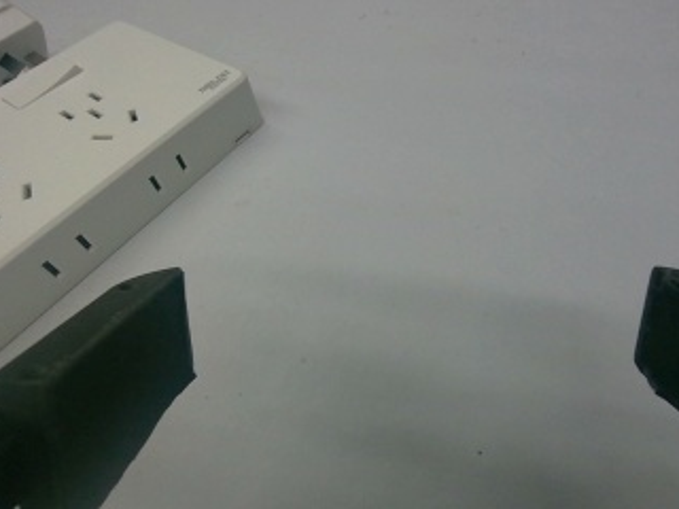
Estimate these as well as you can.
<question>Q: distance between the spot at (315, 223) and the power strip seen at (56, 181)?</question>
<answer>about 8.8 cm</answer>
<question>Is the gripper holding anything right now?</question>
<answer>No, its jaws are open with nothing between them.</answer>
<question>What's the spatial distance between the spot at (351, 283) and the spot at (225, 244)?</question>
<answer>about 4.9 cm</answer>
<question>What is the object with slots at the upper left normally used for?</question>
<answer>It is used to plug in several electrical devices and supply them with power.</answer>
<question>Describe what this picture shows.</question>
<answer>Two dark gripper jaws are open over a plain pale surface, with a white power strip lying at the upper left.</answer>
